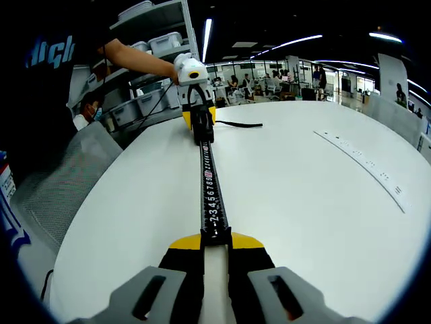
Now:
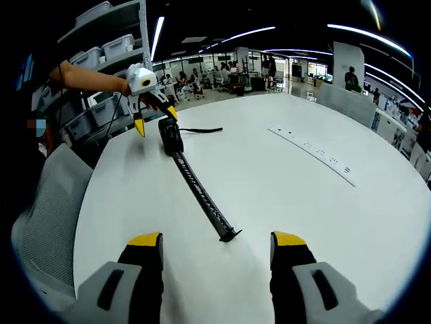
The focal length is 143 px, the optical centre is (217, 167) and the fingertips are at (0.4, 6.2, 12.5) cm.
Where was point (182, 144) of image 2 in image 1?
[213, 134]
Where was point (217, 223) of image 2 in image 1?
[210, 219]
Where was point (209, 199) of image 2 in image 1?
[217, 191]
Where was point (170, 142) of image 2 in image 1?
[198, 128]
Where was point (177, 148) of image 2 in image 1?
[206, 138]
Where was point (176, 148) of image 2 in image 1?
[205, 138]
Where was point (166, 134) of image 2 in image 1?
[195, 120]
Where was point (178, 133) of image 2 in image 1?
[209, 121]
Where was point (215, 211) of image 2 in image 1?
[218, 206]
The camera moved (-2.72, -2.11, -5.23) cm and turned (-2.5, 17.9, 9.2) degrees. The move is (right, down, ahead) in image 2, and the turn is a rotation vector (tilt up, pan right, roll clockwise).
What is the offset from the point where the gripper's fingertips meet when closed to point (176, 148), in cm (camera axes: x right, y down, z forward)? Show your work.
Same point in image 1: (205, 138)
Lens distortion: too large to triangulate
Depth ≈ 33.3 cm
Right of the camera ≈ -10.1 cm
Down from the camera ≈ -4.4 cm
From the fingertips = (right, down, depth) − fingertips = (-10.1, -4.4, 33.3) − (0.4, 6.2, 12.5) = (-10.5, -10.6, 20.8) cm
Would the fingertips close on that exact spot? no
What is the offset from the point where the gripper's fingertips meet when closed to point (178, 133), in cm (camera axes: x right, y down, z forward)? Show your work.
Same point in image 1: (209, 121)
Lens distortion: too large to triangulate
Depth ≈ 32.8 cm
Right of the camera ≈ -9.5 cm
Down from the camera ≈ -8.1 cm
From the fingertips = (right, down, depth) − fingertips = (-9.5, -8.1, 32.8) − (0.4, 6.2, 12.5) = (-9.9, -14.3, 20.3) cm
Would the fingertips close on that exact spot? no
